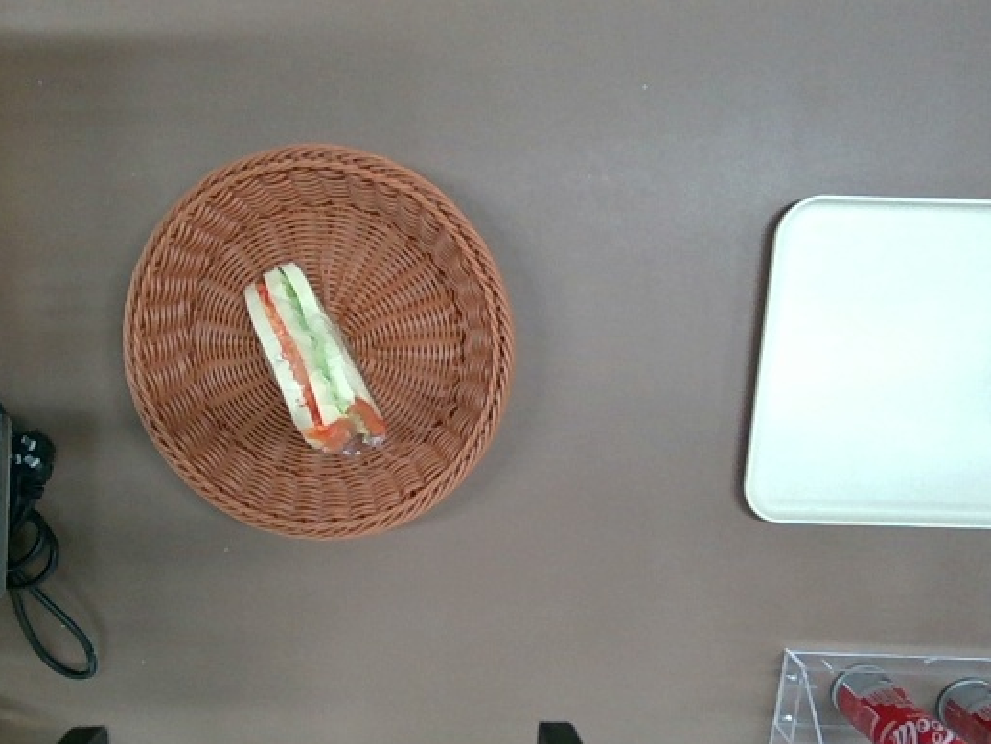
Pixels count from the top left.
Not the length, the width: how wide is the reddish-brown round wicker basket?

29.0 cm

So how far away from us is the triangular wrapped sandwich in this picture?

51.1 cm

